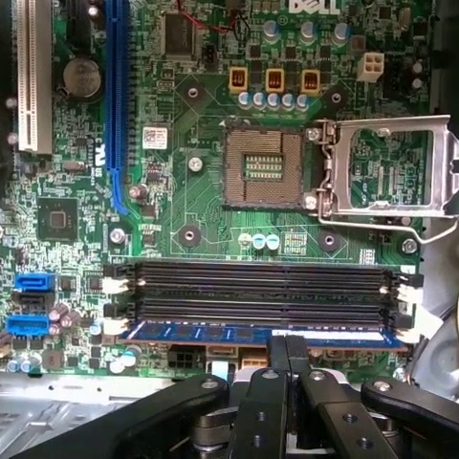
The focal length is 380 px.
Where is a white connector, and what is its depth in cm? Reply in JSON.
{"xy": [35, 133], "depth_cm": 18.5}
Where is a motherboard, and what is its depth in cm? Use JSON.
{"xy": [145, 182], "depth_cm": 20.2}
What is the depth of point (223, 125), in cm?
19.9
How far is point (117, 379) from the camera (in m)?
0.223
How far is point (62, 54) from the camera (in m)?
0.193
